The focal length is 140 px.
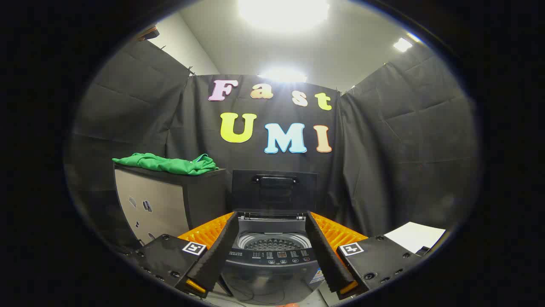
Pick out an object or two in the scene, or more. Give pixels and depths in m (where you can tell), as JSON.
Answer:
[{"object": "white sheet", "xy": [419, 236]}, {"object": "perforated drum", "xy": [273, 243], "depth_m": 0.464}, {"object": "dark cabinet", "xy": [170, 200], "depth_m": 0.275}, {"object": "booth wall", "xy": [404, 149]}, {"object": "washing machine", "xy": [272, 265]}, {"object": "green garment", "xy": [170, 163], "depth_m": 0.279}]

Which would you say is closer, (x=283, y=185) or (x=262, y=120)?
(x=283, y=185)

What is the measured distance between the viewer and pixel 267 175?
1.800ft

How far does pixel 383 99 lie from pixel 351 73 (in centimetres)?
213.1

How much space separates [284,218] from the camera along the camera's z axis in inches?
21.39

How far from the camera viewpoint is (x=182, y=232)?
0.273 metres

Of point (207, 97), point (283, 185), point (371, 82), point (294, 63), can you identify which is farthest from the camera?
point (294, 63)

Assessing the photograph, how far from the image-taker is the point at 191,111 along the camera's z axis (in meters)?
1.039

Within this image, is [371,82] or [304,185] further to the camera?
[371,82]

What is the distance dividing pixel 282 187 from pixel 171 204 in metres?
0.419

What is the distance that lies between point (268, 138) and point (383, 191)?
1.045 meters

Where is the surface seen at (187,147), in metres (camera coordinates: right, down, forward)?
(-0.754, -0.118, 1.015)

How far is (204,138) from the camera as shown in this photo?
1072 mm

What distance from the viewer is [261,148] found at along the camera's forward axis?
116.3 centimetres

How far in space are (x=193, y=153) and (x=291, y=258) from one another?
1.115m

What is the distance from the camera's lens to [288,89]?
4.218ft

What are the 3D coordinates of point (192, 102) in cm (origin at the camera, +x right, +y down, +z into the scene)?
(-79.6, -62.1, 105.4)

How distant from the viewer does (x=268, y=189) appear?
21.91 inches
